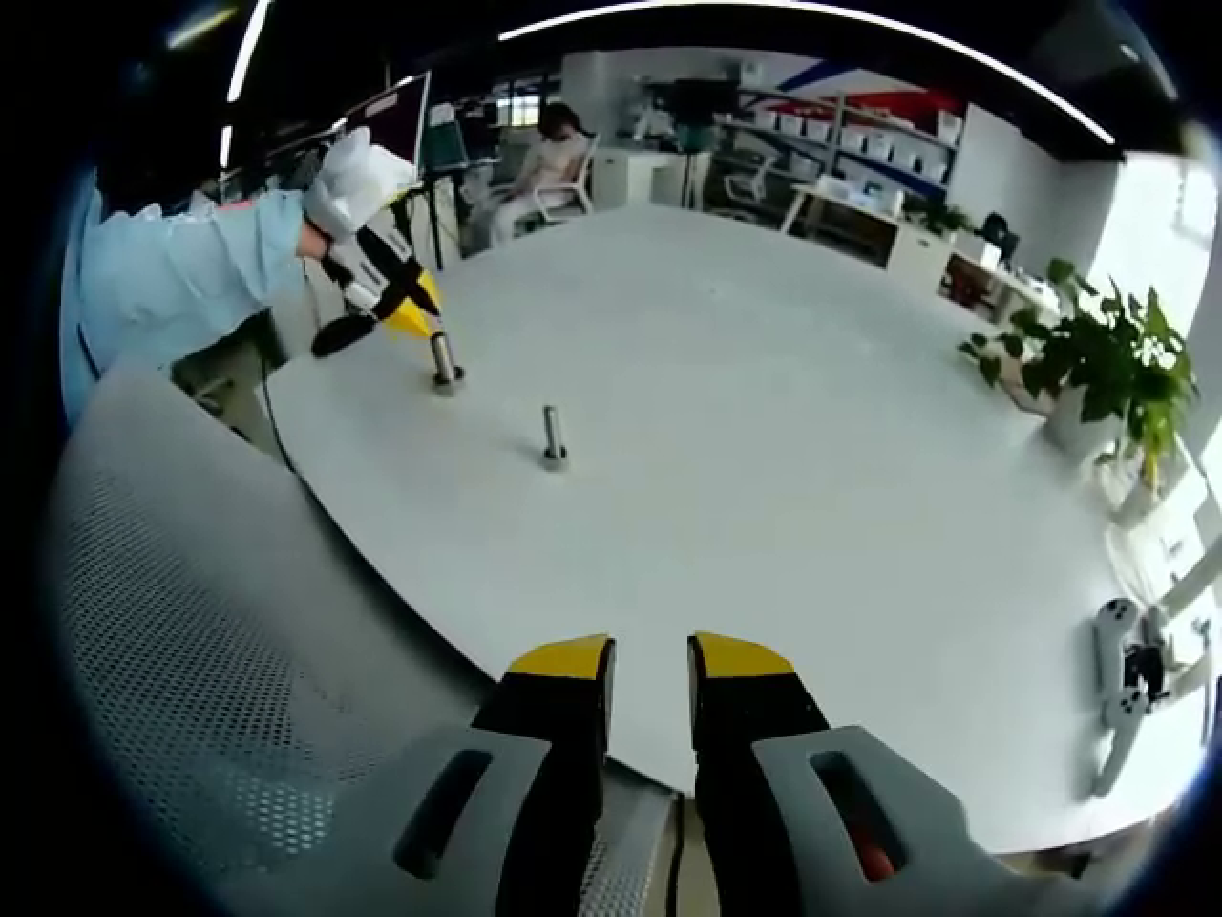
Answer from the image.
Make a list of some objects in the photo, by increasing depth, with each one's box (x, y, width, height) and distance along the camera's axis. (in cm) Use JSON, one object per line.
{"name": "metal bolt", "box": [542, 405, 25, 65], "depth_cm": 32.7}
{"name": "white desk", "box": [269, 206, 932, 646], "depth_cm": 37.6}
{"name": "metal bolt", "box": [430, 332, 34, 63], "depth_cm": 38.5}
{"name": "white cabinet", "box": [886, 224, 65, 70], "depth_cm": 193.1}
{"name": "green potted plant", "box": [907, 199, 65, 40], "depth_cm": 201.6}
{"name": "white office chair", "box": [533, 134, 67, 90], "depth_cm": 214.9}
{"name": "white desk", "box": [592, 147, 120, 63], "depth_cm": 294.0}
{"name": "white cabinet", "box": [592, 147, 76, 63], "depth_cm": 295.4}
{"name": "white office chair", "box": [714, 157, 63, 67], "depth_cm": 355.4}

